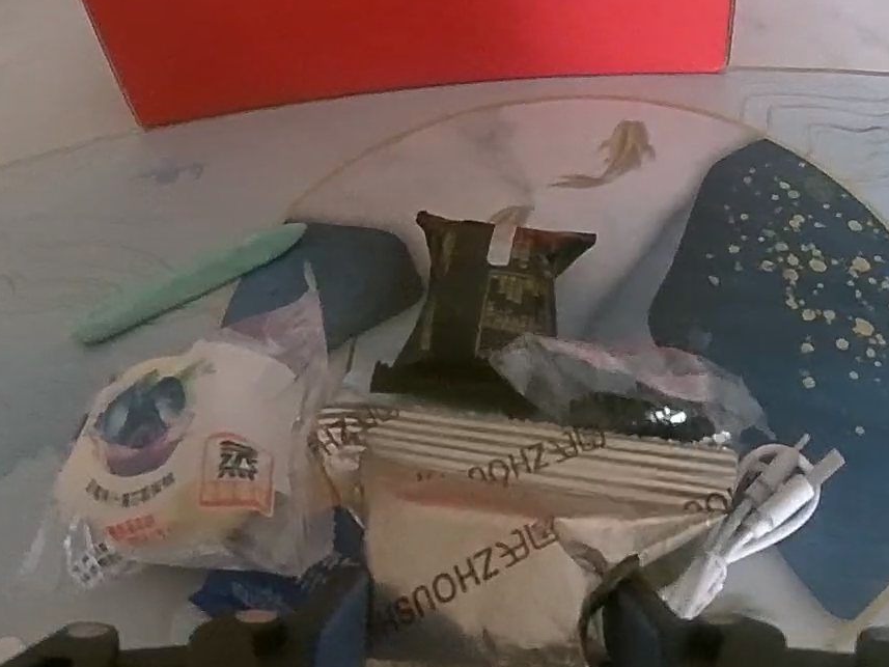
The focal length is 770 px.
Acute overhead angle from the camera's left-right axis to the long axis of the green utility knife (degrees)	23
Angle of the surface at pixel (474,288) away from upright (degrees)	82
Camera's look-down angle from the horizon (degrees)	50
